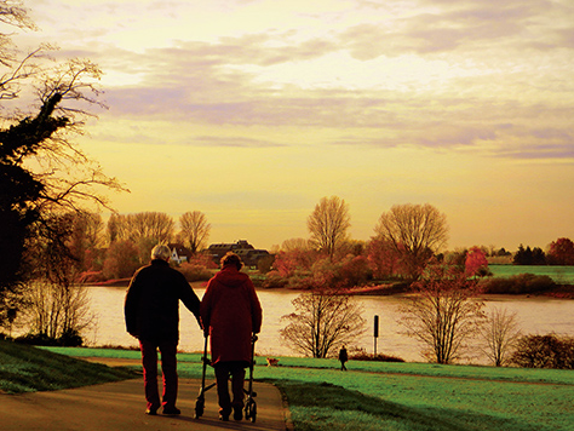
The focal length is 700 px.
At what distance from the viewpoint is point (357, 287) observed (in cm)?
7694

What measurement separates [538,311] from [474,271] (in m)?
8.58

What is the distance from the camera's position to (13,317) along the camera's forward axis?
30.3 meters

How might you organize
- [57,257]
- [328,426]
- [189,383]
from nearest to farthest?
[328,426] < [189,383] < [57,257]

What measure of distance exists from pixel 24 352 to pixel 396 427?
28.8ft

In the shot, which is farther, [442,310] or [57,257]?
[442,310]

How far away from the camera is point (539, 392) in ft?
75.5

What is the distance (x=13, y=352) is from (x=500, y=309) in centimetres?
5091

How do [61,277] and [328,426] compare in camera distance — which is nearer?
[328,426]

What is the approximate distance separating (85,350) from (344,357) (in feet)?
43.0

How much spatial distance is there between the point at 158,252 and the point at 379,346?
3925 cm

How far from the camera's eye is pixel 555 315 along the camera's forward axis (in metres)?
60.4

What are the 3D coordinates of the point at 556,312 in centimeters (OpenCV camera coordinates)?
(2356, 852, 6233)

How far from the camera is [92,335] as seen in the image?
49.4m

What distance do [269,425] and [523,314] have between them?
5589 cm

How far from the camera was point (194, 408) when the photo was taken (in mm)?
10257

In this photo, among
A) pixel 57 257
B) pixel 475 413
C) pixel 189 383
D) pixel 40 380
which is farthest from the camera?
pixel 57 257

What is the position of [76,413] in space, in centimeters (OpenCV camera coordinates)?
(-279, 263, 933)

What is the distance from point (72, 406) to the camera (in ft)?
32.3

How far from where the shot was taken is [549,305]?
226 feet

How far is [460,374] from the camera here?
28.6 metres

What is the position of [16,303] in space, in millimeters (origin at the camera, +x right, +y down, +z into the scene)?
(-12061, 3913, 31141)

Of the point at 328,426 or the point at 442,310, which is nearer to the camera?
the point at 328,426
